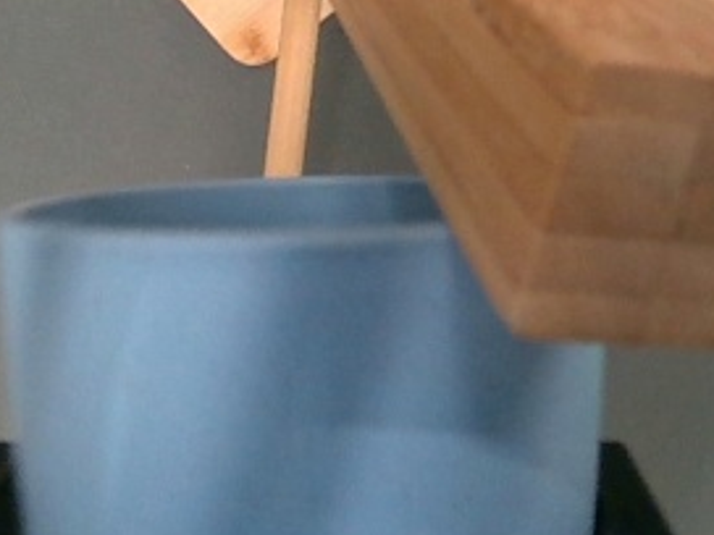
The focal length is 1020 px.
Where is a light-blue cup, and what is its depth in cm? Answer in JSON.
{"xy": [305, 483], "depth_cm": 10.4}
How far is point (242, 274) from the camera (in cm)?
9.9
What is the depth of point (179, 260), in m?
0.10
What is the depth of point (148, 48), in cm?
41.7
